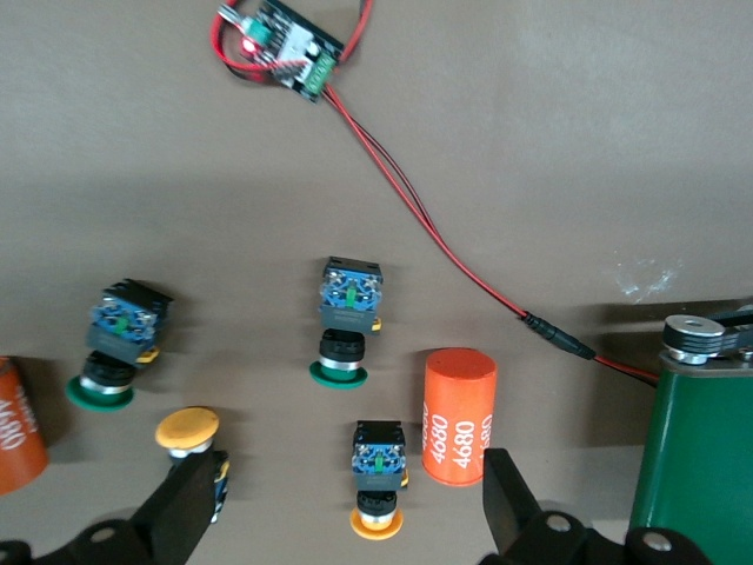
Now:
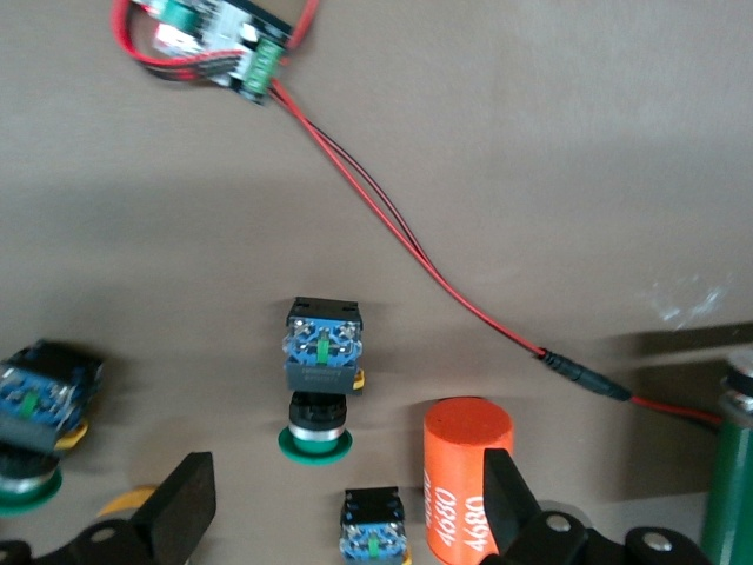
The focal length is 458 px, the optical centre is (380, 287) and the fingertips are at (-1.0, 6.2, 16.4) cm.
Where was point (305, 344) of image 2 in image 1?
[337, 291]
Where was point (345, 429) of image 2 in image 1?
[362, 365]
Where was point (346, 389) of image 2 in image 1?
[366, 329]
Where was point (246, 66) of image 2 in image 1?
[307, 73]
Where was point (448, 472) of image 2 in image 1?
[443, 401]
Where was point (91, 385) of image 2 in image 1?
[164, 317]
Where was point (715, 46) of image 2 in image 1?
[671, 76]
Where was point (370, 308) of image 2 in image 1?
[388, 270]
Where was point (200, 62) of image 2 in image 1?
[272, 69]
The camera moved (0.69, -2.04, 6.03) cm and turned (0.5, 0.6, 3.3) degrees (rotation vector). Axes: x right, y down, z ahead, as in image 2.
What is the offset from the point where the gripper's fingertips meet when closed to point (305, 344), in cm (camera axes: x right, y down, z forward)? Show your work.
In image 1: (337, 291)
Lens distortion: small
Without the rotation = (337, 291) rotated by (-0.5, -0.6, -3.3) degrees = (333, 298)
Shift in y = 298 - 344 = -46 px
Pixels from centre = 298 - 287 = 11 px
Depth = (focal length × move down - pixels from centre × move ahead) / shift = (458 × (-2.04) - 11 × 6.03) / (-46) = (-934.32 - 66.33) / (-46) = -1000.65 / (-46) = 21.8 cm
Right of the camera = (x - centre x) × depth / focal length = (305 - 380) × 21.8 / 458 = -3.6 cm
Down from the camera = (y - centre y) × depth / focal length = (344 - 287) × 21.8 / 458 = 2.7 cm
From the fingertips = (right, down, depth) - fingertips = (-3.6, 2.7, 21.8) - (-1.0, 6.2, 16.4) = (-2.6, -3.5, 5.4) cm
If I closed now, would that point be between the fingertips? no
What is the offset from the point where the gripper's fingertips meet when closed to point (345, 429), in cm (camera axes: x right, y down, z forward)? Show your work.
In image 1: (362, 365)
Lens distortion: small
Without the rotation = (362, 365) rotated by (-0.5, -0.6, -3.3) degrees = (362, 370)
Shift in y = 370 - 429 = -59 px
Pixels from centre = 370 - 287 = 83 px
Depth = (focal length × move down - pixels from centre × move ahead) / shift = (458 × (-2.04) - 83 × 6.03) / (-59) = (-934.32 - 500.49) / (-59) = -1434.81 / (-59) = 24.3 cm
Right of the camera = (x - centre x) × depth / focal length = (345 - 380) × 24.3 / 458 = -1.9 cm
Down from the camera = (y - centre y) × depth / focal length = (429 - 287) × 24.3 / 458 = 7.5 cm
From the fingertips = (right, down, depth) - fingertips = (-1.9, 7.5, 24.3) - (-1.0, 6.2, 16.4) = (-0.9, 1.3, 7.9) cm
If I closed now, would that point be between the fingertips? no
